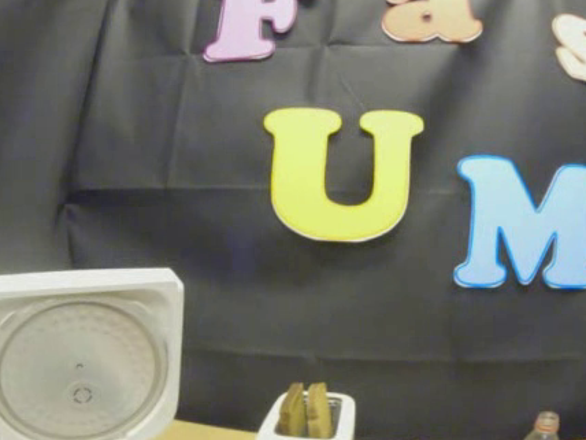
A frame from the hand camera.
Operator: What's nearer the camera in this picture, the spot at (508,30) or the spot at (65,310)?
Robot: the spot at (65,310)
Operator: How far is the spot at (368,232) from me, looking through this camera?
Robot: 0.95 metres
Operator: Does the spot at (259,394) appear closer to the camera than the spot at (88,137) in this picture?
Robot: yes
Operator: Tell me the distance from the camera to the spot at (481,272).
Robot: 0.89 metres
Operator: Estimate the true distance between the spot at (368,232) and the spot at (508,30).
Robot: 0.71 metres
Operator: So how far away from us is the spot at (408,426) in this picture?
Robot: 0.87 metres
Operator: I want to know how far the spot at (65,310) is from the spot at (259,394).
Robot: 0.68 metres
